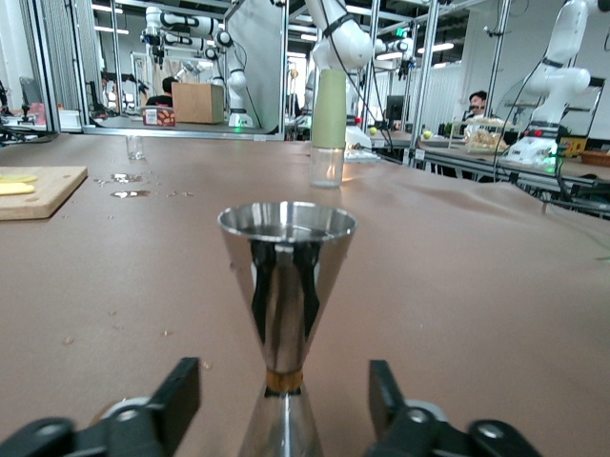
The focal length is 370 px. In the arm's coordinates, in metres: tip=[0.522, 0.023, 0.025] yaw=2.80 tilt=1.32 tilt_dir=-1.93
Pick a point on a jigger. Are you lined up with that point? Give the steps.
Jigger: at (287, 247)
Going straight down, the gripper lands at: (285, 376)
Error right in the picture ≈ 0.001 m
Error up in the picture ≈ -0.020 m (measured in the arm's xy plane; from this camera angle, the point appears above the landing spot)
Picture right, in the arm's axes = (cos(yaw), sin(yaw)) = (cos(2.80), sin(2.80)) = (-0.942, 0.335)
Picture up, in the arm's axes = (-sin(yaw), cos(yaw)) = (-0.335, -0.942)
Move = error right × picture right + error up × picture up = 0.001 × (-0.942, 0.335) + (-0.020) × (-0.335, -0.942) = (0.006, 0.019) m
Target = tip + move = (0.522, 0.023) + (0.006, 0.019) = (0.528, 0.042) m
Distance to move = √(0.006² + 0.019²) = 0.01992 m
Lined up (within 0.02 m)? 0.01992 < 0.02, so yes
